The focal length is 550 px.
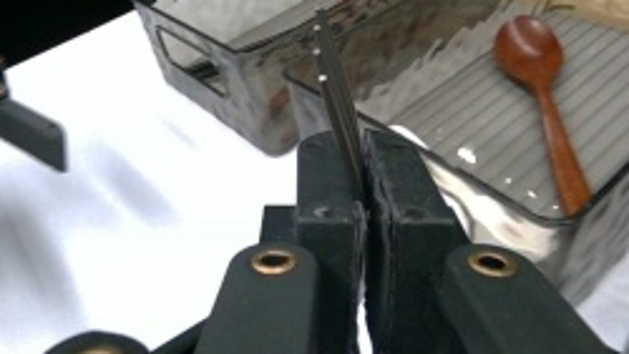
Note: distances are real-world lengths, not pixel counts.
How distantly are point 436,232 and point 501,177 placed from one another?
0.781ft

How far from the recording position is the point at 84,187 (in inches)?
13.90

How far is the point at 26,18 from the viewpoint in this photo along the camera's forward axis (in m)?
0.85

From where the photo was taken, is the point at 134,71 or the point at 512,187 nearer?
the point at 512,187

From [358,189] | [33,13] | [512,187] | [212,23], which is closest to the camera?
[358,189]

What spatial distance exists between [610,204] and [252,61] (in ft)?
0.60

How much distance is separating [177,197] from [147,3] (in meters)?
0.14

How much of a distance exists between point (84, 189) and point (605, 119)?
0.32 m

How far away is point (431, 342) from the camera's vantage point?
0.262 ft

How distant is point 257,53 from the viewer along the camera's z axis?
0.29 metres

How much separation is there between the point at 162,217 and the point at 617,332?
0.23 metres

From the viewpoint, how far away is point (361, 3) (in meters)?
0.32

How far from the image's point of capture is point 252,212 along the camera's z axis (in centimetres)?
31.1

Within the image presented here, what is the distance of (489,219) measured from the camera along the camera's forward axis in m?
0.20

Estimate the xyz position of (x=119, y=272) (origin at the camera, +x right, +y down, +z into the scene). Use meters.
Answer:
(-0.105, 0.051, 0.296)

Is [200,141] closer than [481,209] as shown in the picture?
No

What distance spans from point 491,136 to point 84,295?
242 millimetres

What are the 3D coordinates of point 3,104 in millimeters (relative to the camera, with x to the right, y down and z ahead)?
(-148, -35, 253)

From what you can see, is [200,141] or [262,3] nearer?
[200,141]

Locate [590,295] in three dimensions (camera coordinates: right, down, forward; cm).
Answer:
(11.8, 5.0, 24.3)

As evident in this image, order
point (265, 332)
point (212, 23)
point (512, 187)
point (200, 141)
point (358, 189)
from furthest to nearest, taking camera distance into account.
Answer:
point (212, 23) > point (200, 141) > point (512, 187) > point (358, 189) > point (265, 332)

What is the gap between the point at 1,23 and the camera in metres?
0.82

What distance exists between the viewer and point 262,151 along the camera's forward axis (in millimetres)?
346
